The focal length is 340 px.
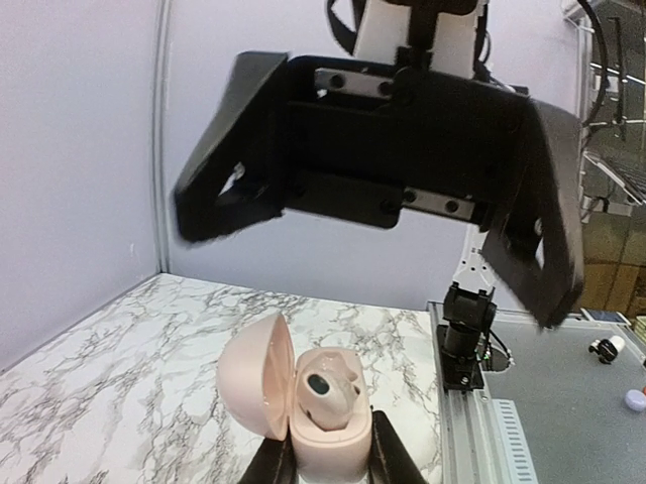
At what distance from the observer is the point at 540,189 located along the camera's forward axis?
0.079 metres

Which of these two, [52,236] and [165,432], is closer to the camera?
[165,432]

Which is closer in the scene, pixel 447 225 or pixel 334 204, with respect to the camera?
pixel 334 204

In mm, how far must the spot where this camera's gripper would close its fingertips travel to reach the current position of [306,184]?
98

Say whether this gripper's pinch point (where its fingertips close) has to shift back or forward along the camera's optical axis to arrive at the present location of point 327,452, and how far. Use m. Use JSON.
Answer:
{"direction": "back", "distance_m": 0.026}

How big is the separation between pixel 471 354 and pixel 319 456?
0.553m

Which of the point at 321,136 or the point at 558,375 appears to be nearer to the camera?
the point at 321,136

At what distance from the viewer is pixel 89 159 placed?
0.598 meters

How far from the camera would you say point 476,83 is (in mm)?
107

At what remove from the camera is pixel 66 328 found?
0.564 m

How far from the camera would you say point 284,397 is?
0.080m

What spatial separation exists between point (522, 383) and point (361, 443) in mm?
560

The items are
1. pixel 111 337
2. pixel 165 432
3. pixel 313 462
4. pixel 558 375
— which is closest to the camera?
pixel 313 462

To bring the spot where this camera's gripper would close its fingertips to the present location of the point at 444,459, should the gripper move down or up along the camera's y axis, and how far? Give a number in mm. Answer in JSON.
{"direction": "down", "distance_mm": 209}

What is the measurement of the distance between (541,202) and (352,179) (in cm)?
8.0

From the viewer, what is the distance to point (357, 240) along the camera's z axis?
0.778 meters

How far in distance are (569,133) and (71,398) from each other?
61.1 centimetres

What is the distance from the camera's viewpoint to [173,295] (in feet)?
2.418

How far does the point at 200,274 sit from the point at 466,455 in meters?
0.790

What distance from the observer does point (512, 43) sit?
0.566 m

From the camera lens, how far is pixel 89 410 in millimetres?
367

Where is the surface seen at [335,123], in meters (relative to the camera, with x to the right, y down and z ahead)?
(0.003, -0.052, 0.136)

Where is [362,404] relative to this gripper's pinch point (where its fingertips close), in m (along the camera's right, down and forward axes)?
(0.007, -0.015, -0.015)

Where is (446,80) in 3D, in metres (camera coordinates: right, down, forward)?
(0.043, -0.062, 0.110)

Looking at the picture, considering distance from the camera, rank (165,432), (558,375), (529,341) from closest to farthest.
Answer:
(165,432), (558,375), (529,341)

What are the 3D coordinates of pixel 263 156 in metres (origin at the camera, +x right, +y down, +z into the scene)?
(-0.025, -0.035, 0.125)

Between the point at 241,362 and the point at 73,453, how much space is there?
0.441m
